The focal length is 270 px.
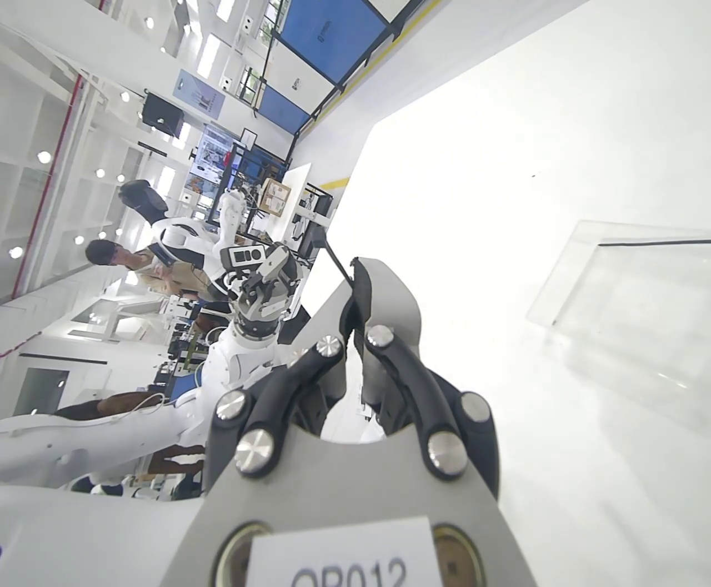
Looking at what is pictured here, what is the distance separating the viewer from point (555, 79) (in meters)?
0.303

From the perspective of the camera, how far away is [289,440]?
0.199ft

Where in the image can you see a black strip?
(337, 258)

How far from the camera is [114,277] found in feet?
15.175

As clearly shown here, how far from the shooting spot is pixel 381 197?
1.834 feet

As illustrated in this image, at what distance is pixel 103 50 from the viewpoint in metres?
2.860

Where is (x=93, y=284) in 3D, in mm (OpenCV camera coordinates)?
(-4876, 127, 4479)

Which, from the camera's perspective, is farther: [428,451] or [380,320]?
[380,320]

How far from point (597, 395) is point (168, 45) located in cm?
627.1

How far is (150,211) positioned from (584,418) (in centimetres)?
206.1

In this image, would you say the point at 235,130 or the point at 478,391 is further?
the point at 235,130

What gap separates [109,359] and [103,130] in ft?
12.534

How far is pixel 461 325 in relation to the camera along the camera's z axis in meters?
0.305

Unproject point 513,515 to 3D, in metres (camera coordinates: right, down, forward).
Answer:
(0.128, 0.199, 0.208)

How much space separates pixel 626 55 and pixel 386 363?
0.392 m

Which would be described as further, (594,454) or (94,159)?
(94,159)

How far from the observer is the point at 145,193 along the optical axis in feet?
4.878

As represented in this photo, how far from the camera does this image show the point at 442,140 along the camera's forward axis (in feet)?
1.472
